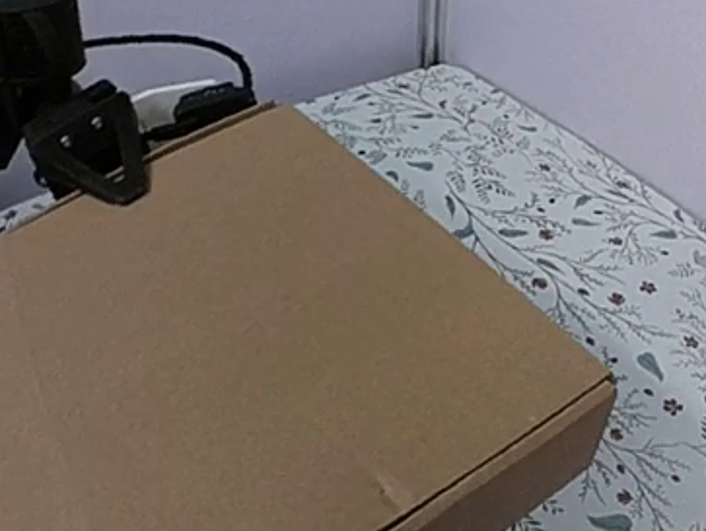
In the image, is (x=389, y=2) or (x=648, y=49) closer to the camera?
(x=648, y=49)

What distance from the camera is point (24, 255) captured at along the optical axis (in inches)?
12.32

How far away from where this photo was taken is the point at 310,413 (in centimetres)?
22.4

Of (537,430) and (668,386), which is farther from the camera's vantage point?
(668,386)

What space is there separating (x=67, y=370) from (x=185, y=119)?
0.21 metres

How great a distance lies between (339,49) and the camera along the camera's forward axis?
0.92 metres

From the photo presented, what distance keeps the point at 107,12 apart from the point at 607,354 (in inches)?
25.96

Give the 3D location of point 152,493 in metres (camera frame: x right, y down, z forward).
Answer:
(-0.068, 0.076, 0.208)

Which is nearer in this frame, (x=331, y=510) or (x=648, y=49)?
(x=331, y=510)

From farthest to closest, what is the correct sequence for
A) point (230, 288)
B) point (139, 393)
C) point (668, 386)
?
point (668, 386)
point (230, 288)
point (139, 393)

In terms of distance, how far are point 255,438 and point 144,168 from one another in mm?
193

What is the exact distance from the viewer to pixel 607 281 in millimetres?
600

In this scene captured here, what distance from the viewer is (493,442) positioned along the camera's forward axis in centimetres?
20.7

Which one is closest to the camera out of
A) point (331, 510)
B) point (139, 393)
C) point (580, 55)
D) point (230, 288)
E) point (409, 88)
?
point (331, 510)

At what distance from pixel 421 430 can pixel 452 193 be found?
521 millimetres

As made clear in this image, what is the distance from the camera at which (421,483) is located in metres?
0.20

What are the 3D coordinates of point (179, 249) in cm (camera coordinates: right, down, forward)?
(-7.9, -0.8, 29.7)

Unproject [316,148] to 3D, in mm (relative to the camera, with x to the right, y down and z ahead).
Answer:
(-20, -61, 345)

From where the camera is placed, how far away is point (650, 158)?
2.329ft

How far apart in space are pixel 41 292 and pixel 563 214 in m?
0.54

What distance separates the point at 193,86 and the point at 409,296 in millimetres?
246

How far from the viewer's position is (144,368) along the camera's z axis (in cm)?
24.7

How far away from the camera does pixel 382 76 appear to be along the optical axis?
39.08 inches
